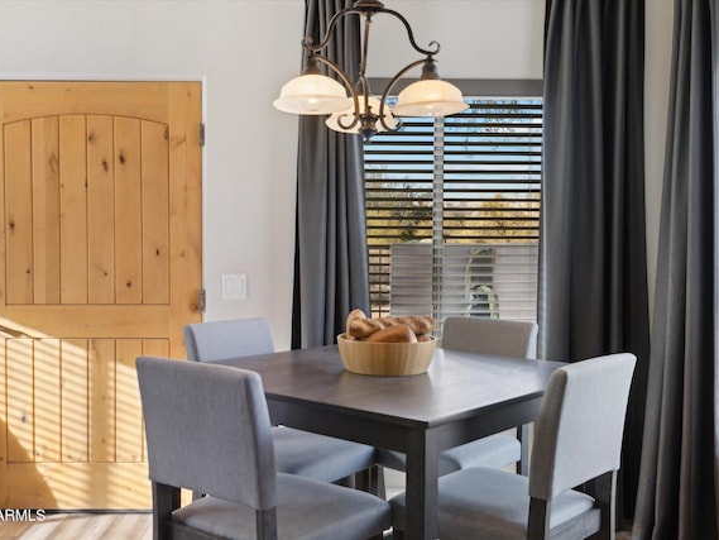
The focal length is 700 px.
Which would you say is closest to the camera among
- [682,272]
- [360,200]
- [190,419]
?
[190,419]

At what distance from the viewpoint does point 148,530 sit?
3017 millimetres

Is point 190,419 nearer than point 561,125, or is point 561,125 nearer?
point 190,419

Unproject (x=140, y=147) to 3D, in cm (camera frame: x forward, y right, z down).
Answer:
(323, -102, -57)

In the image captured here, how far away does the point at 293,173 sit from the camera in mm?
3269

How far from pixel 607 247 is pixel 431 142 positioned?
3.12 feet

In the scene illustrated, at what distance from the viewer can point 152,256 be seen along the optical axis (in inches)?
128

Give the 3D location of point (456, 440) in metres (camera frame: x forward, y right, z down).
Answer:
(1.71, 0.24, 0.42)

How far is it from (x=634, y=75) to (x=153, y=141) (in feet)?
7.23

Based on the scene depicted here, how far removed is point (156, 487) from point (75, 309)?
5.19 ft

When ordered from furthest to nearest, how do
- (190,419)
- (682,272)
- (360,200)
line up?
(360,200), (682,272), (190,419)

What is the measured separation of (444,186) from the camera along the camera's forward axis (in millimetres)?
3354

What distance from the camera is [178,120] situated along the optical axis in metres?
3.23

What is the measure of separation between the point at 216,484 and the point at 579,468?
938mm

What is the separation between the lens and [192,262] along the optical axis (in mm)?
3259

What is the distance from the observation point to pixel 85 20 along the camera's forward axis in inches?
126

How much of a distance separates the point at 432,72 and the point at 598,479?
4.25ft

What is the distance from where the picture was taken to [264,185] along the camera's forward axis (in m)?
3.27

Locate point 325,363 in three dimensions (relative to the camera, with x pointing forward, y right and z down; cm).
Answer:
(234, -11, 31)

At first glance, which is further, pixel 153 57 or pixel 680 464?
pixel 153 57

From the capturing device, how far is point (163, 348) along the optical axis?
128 inches

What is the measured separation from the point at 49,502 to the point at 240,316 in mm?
1230
